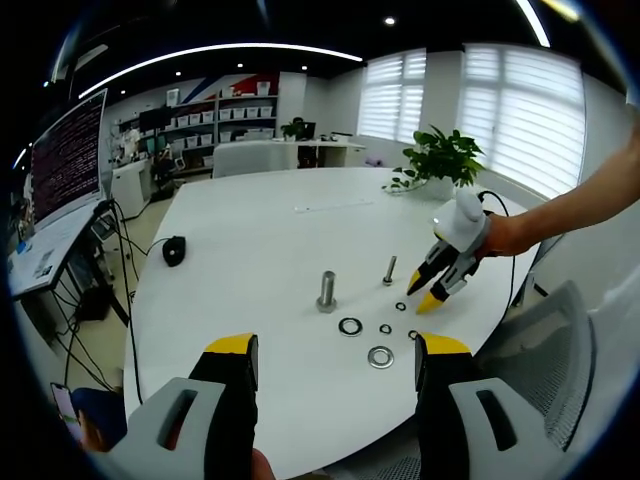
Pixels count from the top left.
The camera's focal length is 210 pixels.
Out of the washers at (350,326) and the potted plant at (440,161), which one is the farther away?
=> The potted plant is deeper.
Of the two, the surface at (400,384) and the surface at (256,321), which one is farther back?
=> The surface at (256,321) is deeper.
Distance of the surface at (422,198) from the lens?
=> About 92.5 cm from the camera.
